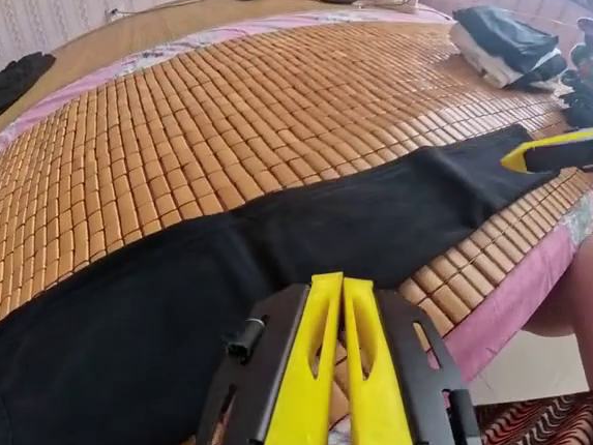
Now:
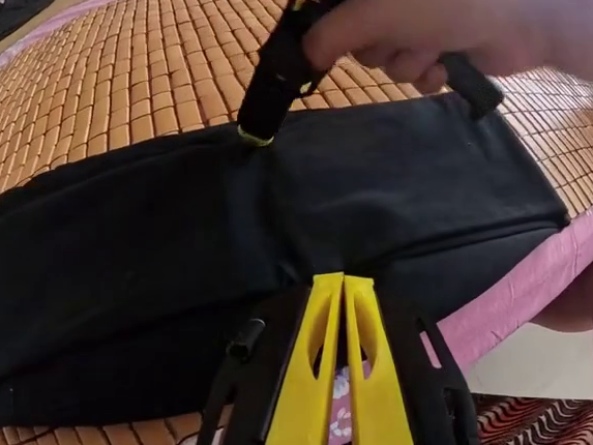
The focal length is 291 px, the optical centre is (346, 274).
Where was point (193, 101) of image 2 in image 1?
[211, 194]
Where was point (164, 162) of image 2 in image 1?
[205, 255]
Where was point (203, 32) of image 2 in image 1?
[200, 120]
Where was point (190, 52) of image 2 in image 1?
[195, 143]
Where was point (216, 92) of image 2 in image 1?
[230, 184]
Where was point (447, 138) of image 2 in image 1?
[425, 196]
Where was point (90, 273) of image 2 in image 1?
[163, 353]
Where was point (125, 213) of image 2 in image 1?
[182, 301]
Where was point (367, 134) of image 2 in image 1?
[362, 207]
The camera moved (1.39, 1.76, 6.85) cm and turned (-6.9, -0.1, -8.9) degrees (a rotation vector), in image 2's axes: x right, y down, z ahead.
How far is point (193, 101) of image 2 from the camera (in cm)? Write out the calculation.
Same point in image 1: (211, 194)
Lens distortion: too large to triangulate
Depth ≈ 24.7 cm
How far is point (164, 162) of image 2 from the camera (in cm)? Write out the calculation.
Same point in image 1: (205, 255)
Lens distortion: too large to triangulate
Depth ≈ 20.0 cm
